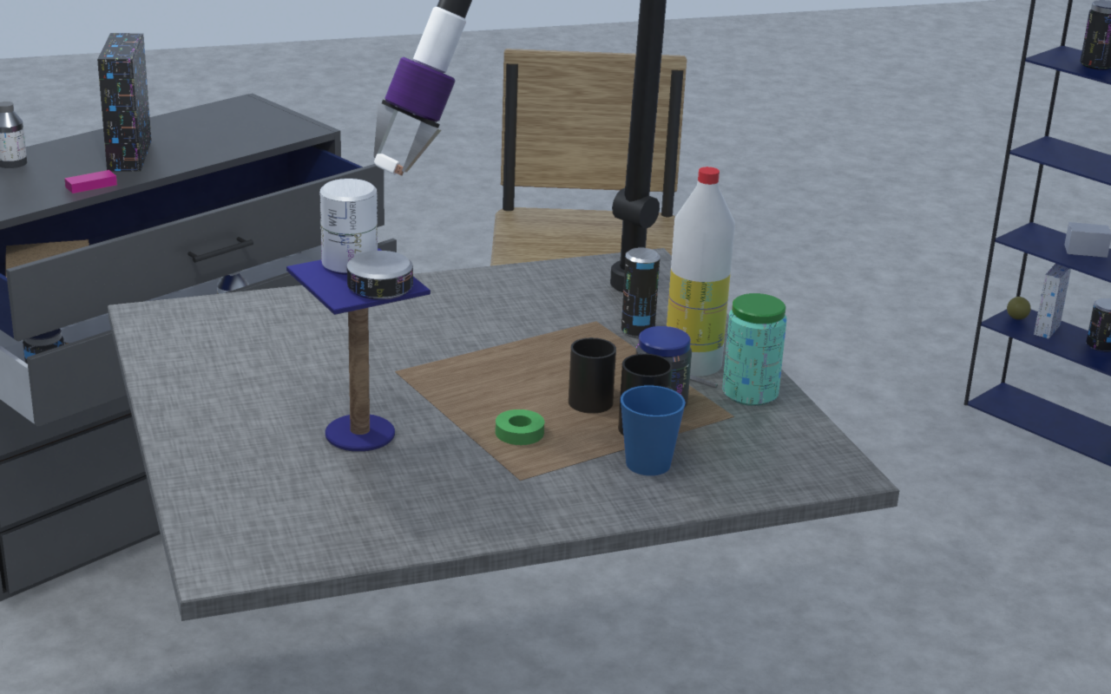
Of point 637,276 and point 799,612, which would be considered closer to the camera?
point 637,276

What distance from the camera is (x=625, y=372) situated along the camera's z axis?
2.329 metres

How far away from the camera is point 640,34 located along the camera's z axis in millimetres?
2624

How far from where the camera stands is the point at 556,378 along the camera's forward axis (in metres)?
2.514

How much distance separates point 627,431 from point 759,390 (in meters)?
0.278

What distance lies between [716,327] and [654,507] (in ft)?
1.328

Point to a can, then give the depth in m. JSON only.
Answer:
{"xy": [379, 275], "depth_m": 2.164}

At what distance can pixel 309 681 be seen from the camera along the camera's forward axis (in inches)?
124.54

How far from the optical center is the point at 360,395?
2.302m

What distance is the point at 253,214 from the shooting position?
127.77 inches

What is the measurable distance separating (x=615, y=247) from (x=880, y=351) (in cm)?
97.4

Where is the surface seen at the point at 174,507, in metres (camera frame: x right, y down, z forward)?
(-0.485, 0.205, 2.161)

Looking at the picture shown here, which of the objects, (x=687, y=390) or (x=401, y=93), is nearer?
(x=401, y=93)

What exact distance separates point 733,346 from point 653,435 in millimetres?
261

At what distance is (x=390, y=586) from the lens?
2069 mm

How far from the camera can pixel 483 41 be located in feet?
22.557

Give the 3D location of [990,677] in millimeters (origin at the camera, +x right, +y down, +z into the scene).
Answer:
(833, 634, 3252)

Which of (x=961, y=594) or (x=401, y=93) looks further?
(x=961, y=594)
